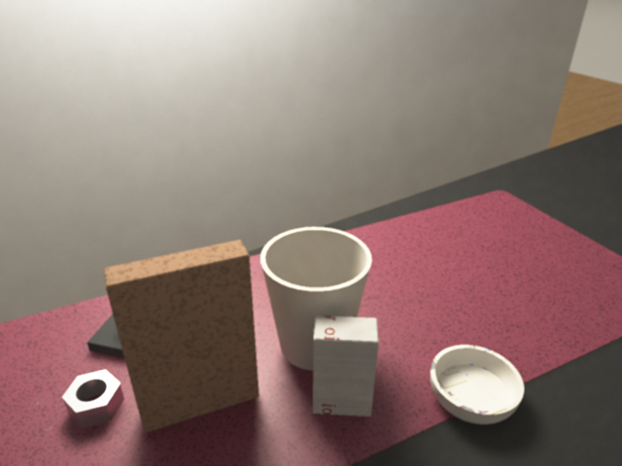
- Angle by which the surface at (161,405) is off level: 90°
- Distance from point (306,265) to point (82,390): 18cm
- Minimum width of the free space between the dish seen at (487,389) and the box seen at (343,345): 4cm
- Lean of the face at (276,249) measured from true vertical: 9°
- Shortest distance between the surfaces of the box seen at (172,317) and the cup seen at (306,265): 2cm
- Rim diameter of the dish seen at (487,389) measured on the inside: 6cm
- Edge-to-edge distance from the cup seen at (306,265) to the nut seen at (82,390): 12cm
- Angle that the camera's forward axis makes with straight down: 58°
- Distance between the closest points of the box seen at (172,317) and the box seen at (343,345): 4cm
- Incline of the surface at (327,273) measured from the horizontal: 82°
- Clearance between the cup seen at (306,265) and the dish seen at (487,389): 6cm
